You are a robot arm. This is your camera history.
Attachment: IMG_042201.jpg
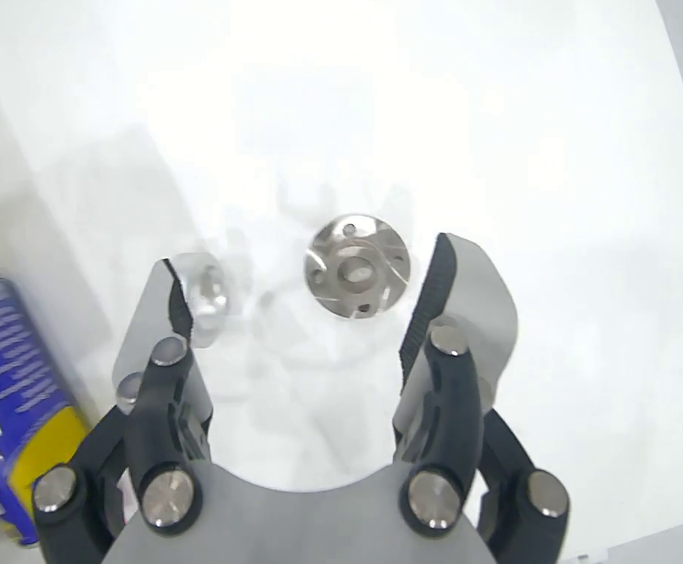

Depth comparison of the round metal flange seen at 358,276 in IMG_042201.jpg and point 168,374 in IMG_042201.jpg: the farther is the round metal flange seen at 358,276 in IMG_042201.jpg.
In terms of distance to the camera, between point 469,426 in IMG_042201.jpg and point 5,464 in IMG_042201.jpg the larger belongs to point 5,464 in IMG_042201.jpg.
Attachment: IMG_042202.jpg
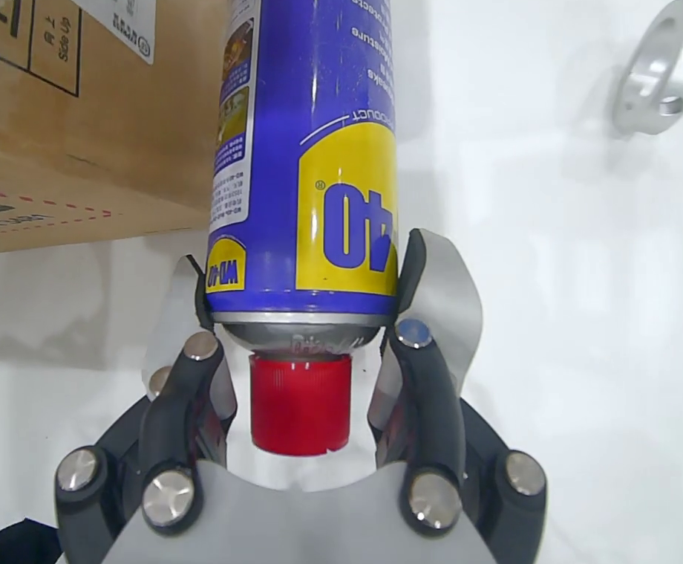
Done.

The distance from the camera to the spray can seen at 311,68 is 93 mm.
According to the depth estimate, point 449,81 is 176 mm from the camera.
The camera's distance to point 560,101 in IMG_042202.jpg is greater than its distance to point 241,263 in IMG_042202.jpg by 70 mm.
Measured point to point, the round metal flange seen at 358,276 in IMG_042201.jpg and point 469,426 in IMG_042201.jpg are 129 mm apart.
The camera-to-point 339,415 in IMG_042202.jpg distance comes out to 106 mm.
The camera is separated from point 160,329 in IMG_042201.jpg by 97 mm.
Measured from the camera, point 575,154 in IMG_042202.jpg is 167 mm away.
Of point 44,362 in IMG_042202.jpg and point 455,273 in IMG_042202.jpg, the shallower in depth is point 455,273 in IMG_042202.jpg.
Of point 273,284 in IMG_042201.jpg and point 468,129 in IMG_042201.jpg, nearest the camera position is point 468,129 in IMG_042201.jpg.
